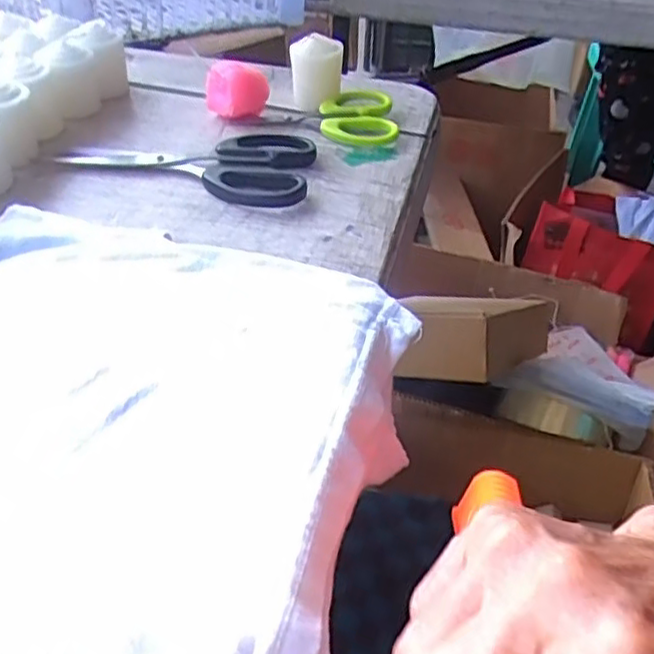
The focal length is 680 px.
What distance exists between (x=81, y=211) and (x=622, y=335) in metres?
0.89

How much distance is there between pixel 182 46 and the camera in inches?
29.75

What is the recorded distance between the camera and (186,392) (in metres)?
0.28

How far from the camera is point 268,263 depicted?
35.0 cm

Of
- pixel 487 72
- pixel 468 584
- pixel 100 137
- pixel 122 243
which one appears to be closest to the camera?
pixel 468 584

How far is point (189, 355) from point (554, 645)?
0.18 m

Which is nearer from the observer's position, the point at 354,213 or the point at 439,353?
the point at 354,213

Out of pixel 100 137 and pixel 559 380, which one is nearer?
pixel 100 137

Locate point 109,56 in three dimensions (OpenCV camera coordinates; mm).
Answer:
(-163, -203, 512)

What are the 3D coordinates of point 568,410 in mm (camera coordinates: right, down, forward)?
(283, 98, 799)

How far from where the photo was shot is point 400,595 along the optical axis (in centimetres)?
33.8

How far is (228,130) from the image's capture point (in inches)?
19.33

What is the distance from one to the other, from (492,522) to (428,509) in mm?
175

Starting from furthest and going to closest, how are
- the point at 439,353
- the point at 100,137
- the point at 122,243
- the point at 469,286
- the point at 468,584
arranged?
the point at 469,286, the point at 439,353, the point at 100,137, the point at 122,243, the point at 468,584

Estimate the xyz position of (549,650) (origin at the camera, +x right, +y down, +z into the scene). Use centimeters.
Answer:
(5.5, 8.0, 16.9)

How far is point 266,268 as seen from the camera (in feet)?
1.13

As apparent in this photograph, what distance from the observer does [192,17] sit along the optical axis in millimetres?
779

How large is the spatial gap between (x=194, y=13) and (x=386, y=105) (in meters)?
0.38

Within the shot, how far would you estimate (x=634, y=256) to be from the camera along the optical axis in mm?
995

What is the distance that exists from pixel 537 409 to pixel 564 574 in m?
0.66

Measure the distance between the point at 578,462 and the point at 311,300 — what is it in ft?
1.90

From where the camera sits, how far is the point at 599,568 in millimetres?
179

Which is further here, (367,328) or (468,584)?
(367,328)
